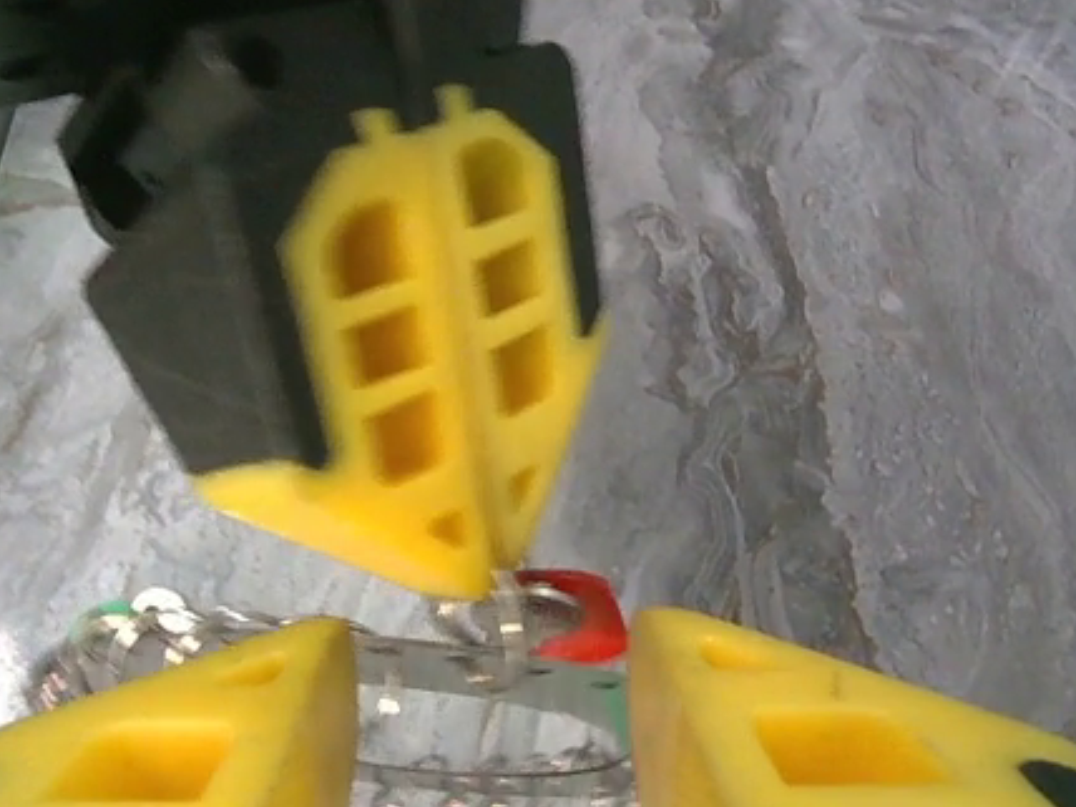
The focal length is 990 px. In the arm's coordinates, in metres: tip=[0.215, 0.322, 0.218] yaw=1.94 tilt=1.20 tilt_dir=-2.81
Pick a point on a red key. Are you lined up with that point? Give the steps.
Red key: pixel (569, 617)
Where the gripper would land if it went straight down: below the image
Offset right in the image ~ 0.014 m
Offset up in the image ~ 0.022 m
Image right, in the arm's axes = (cos(yaw), sin(yaw)) = (cos(1.94), sin(1.94)) = (-0.361, 0.933)
Image up, in the arm's axes = (-sin(yaw), cos(yaw)) = (-0.933, -0.361)
Move = offset right * image right + offset up * image up = 0.014 * (-0.361, 0.933) + 0.022 * (-0.933, -0.361) = (-0.026, 0.005) m
Target = tip + move = (0.215, 0.322) + (-0.026, 0.005) = (0.189, 0.327) m
Distance to move = sqrt((-0.026)**2 + 0.005**2) = 0.026 m
Lined up (within 0.02 m)? 0.026 >= 0.02, so no
